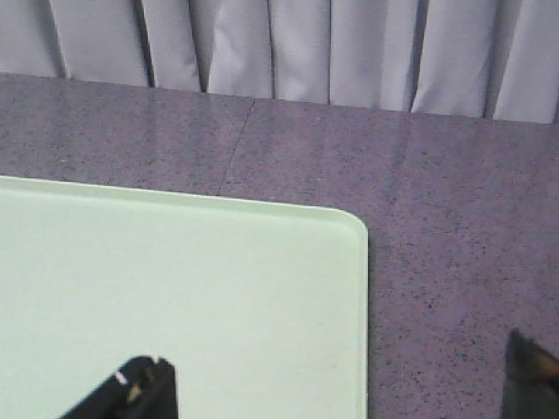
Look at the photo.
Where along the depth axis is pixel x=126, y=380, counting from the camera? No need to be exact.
Roughly 0.10 m
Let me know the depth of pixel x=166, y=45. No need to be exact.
Roughly 0.76 m
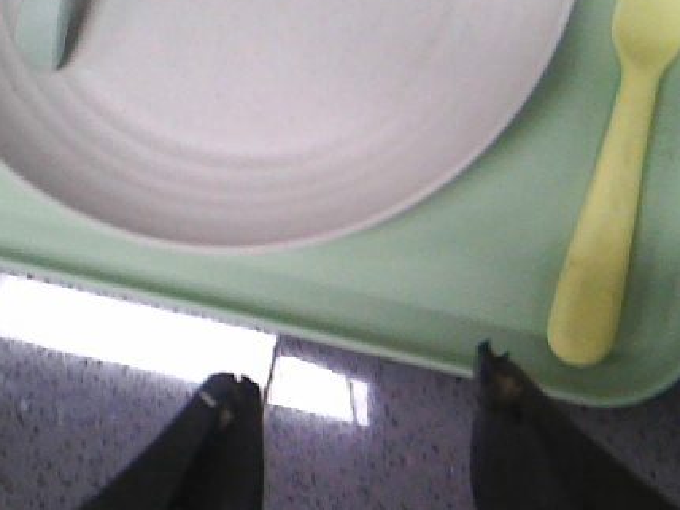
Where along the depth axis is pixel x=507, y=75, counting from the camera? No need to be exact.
Roughly 0.25 m
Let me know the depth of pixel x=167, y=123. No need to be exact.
Roughly 0.28 m
